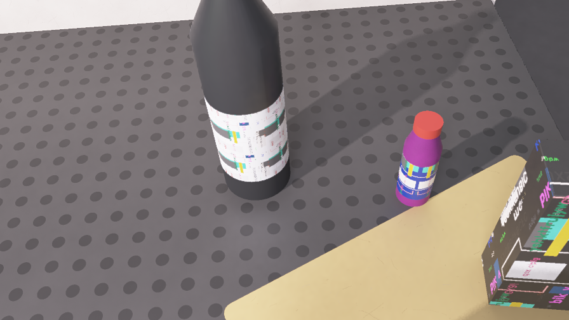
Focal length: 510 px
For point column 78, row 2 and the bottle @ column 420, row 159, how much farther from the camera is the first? Roughly 12 inches.
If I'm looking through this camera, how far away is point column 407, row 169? Roughly 23 inches.
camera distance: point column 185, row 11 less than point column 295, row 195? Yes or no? No.
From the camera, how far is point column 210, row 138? Roughly 29 inches.
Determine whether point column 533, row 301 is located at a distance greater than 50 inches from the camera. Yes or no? No.
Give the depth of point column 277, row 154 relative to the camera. Roughly 24 inches.
